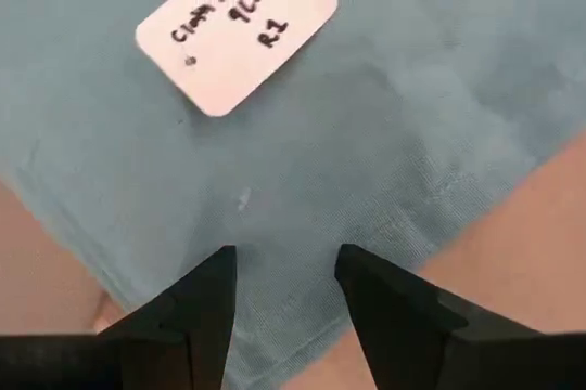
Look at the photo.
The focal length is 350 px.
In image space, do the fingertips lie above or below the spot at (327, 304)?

above

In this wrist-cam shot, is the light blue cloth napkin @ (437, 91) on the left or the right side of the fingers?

right

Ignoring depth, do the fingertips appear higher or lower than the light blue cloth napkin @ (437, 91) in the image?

lower

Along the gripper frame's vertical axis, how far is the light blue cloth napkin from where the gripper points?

up: 2 in

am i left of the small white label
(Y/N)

N

